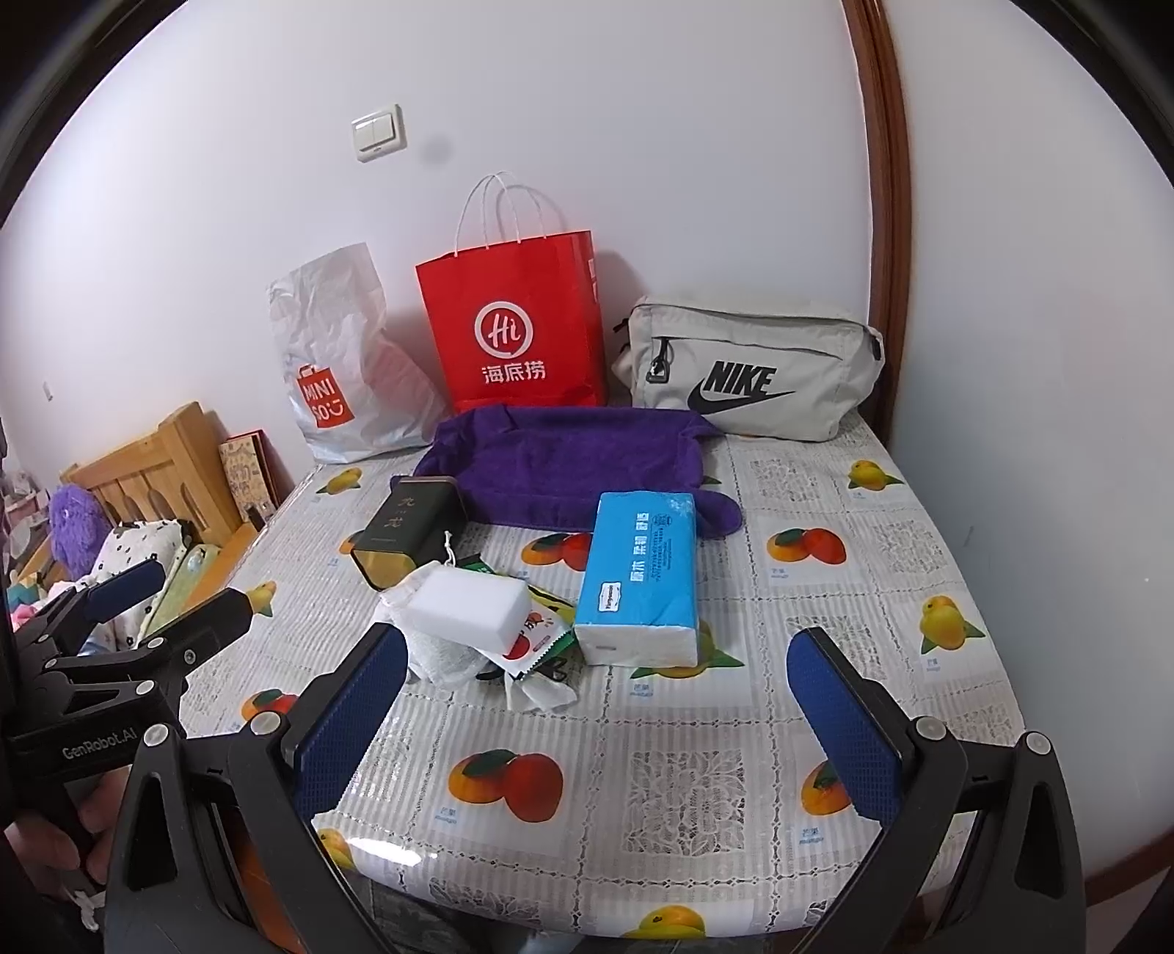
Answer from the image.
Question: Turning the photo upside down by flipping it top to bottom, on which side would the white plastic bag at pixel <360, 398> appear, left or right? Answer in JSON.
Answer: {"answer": "left"}

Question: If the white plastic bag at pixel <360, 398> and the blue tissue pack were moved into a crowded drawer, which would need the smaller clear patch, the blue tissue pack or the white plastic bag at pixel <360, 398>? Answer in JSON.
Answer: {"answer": "the blue tissue pack"}

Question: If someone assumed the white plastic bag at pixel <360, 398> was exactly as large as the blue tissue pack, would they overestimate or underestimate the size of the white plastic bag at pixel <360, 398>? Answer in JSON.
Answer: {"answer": "underestimate"}

